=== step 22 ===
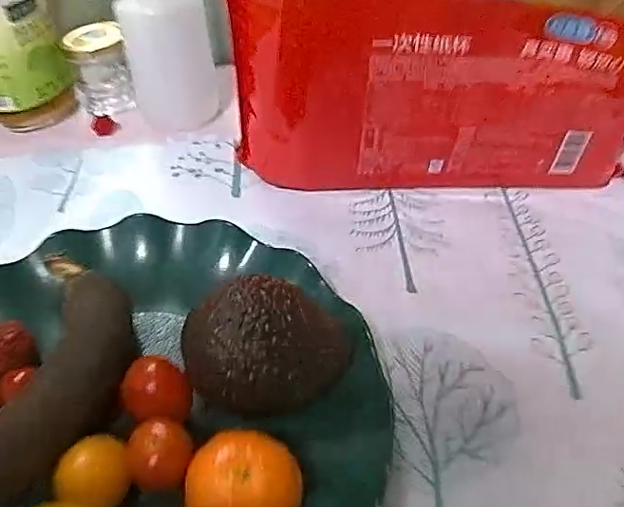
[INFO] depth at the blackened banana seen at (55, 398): 210mm
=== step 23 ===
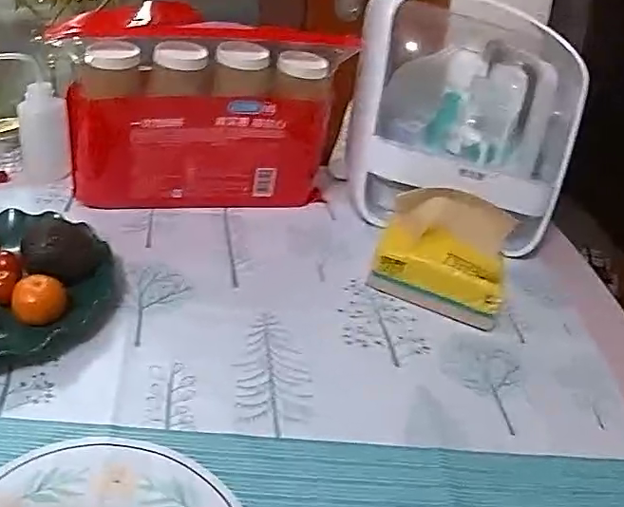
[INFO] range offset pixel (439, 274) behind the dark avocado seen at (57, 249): 87mm
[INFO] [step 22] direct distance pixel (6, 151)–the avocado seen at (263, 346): 317mm
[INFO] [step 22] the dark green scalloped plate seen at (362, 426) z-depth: 239mm
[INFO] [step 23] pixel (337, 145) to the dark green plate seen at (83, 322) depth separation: 406mm
